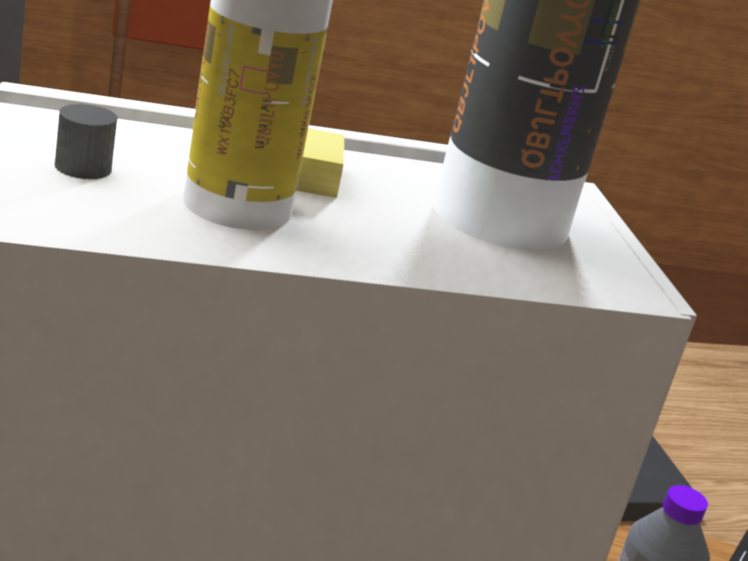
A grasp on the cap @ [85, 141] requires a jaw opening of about 1.1 inches.
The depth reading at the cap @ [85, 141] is 22.9 inches.
